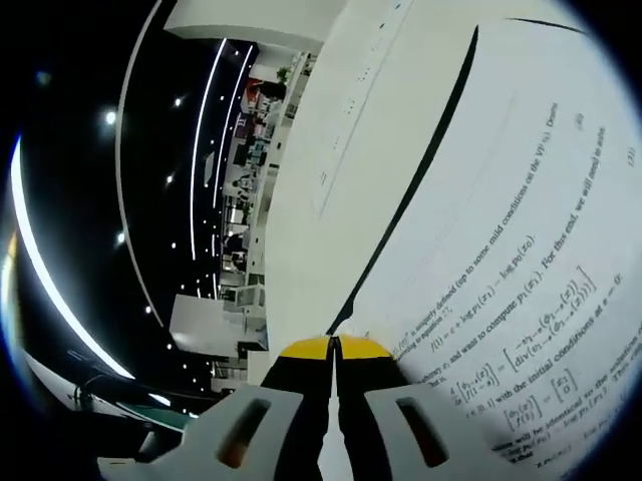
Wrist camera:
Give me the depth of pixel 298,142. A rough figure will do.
About 45 cm.
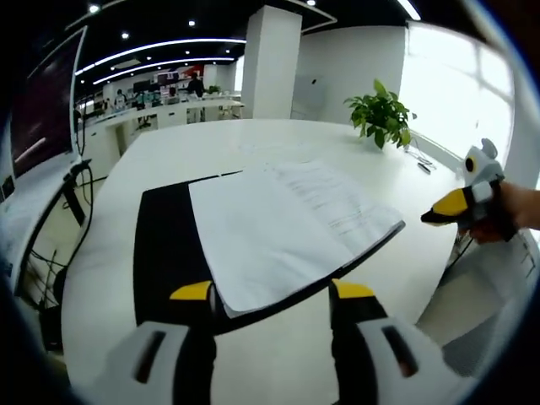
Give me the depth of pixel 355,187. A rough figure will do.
About 39 cm.
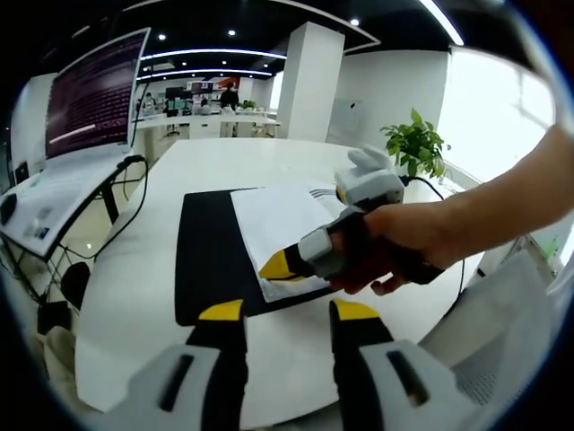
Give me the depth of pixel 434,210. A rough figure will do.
About 12 cm.
